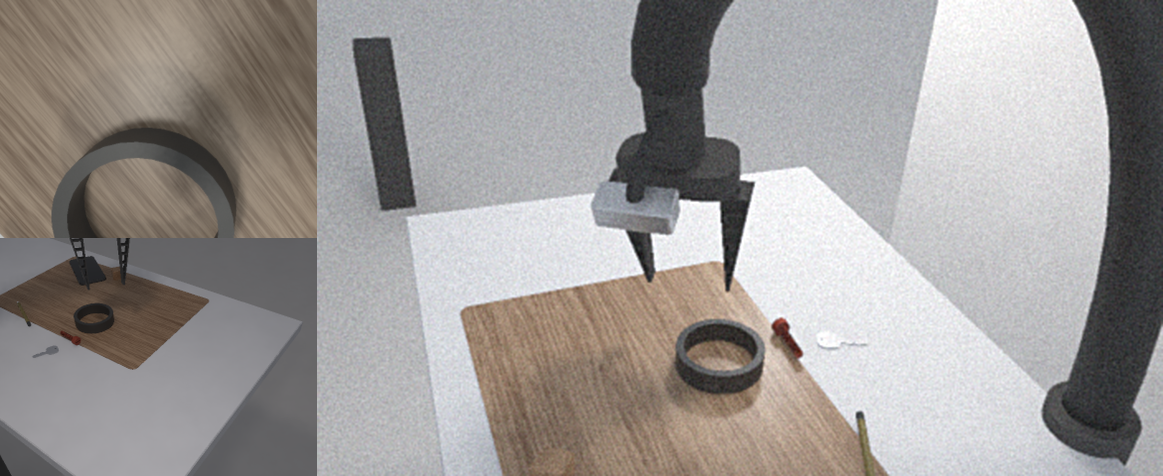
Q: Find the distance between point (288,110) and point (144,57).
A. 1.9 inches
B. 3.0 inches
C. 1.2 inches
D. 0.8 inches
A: B.
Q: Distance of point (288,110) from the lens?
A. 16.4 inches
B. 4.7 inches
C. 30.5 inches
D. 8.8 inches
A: D.
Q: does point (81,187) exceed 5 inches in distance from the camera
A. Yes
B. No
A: A.
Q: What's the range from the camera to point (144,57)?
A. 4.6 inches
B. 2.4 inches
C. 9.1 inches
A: C.
